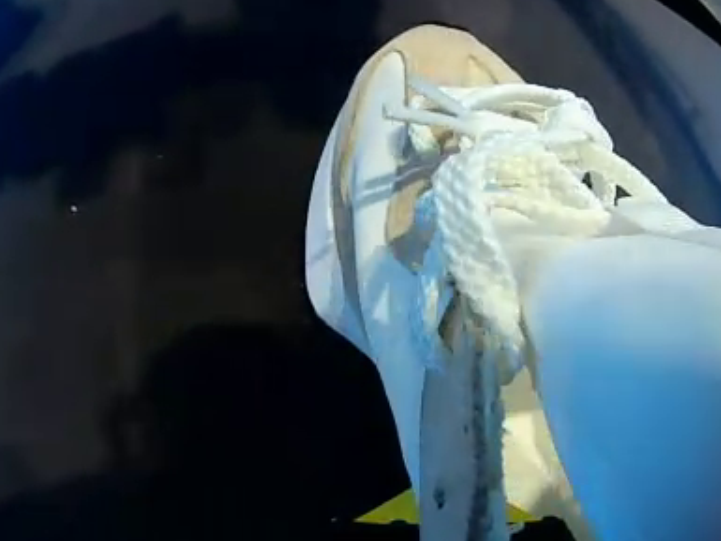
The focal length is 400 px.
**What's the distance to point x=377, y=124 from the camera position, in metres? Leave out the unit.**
0.12

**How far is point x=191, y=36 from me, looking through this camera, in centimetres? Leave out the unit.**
19

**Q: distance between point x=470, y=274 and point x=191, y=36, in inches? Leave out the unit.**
9

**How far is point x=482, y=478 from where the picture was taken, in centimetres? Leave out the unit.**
6

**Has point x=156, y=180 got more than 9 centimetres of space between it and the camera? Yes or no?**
Yes.

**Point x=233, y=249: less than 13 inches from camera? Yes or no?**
Yes.

